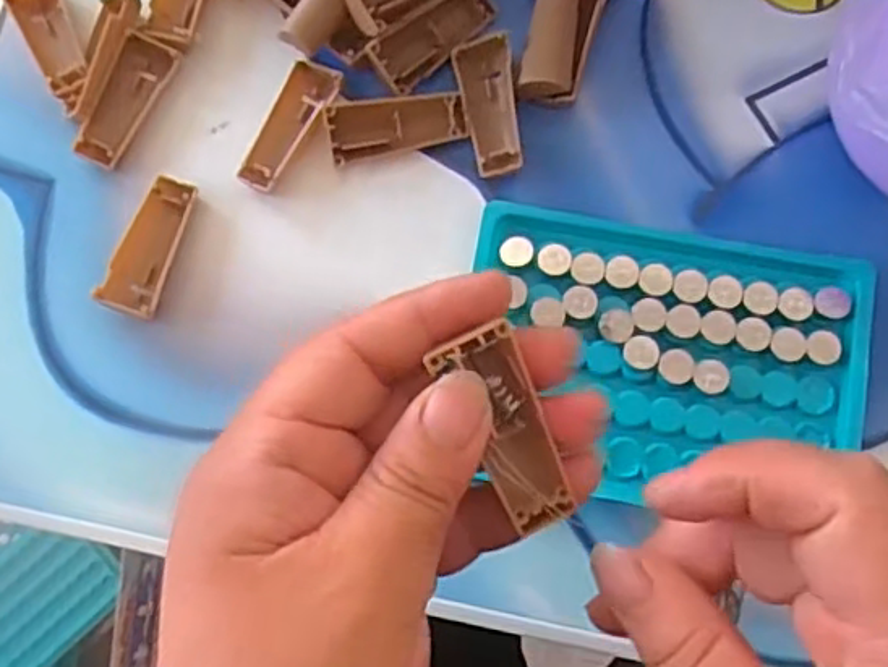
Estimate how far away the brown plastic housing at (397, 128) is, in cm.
31.8
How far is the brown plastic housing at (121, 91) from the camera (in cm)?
32.4
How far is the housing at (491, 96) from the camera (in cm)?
32.0
